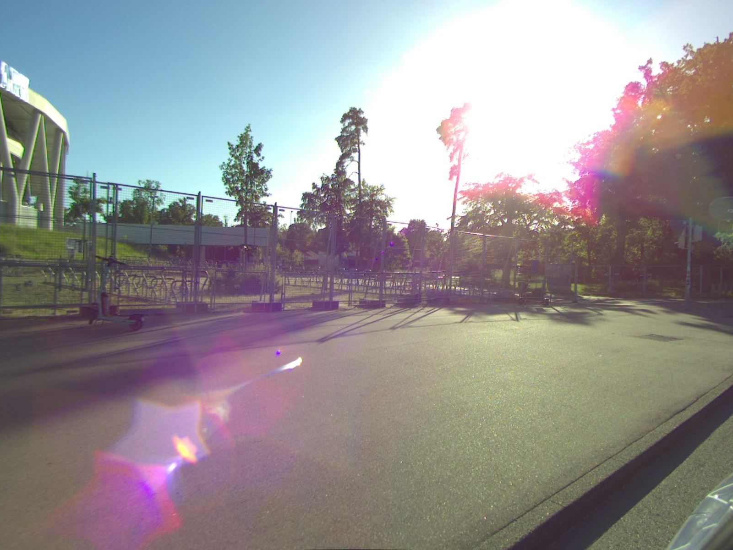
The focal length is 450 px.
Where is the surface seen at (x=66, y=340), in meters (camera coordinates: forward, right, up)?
(6.50, -4.35, -0.92)

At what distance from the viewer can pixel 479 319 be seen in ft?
36.1

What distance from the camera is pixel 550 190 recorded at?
4160cm

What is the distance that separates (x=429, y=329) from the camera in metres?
9.06

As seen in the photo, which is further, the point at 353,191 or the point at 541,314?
the point at 353,191

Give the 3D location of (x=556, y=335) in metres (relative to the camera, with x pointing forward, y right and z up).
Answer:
(9.18, 3.80, -1.15)

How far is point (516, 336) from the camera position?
8737mm

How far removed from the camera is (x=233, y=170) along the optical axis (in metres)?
17.3

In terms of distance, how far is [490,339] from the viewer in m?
8.27

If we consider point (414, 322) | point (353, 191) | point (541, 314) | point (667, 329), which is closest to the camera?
point (414, 322)

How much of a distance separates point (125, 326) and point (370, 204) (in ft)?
184

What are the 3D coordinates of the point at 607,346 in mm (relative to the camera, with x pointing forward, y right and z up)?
(8069, 4208, -1210)

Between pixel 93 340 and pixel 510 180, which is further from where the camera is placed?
pixel 510 180

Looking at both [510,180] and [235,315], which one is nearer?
[235,315]

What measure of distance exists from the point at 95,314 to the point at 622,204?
1613 inches

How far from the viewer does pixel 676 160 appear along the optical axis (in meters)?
28.2

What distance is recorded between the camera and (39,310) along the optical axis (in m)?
9.38

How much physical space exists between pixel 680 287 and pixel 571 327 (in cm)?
2964

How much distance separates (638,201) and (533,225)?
50.3ft

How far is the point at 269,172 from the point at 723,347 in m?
15.2

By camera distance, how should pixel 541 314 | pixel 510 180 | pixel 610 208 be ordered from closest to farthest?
pixel 541 314 < pixel 610 208 < pixel 510 180

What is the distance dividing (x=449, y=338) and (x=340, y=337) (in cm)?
197

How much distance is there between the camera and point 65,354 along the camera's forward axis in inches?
224
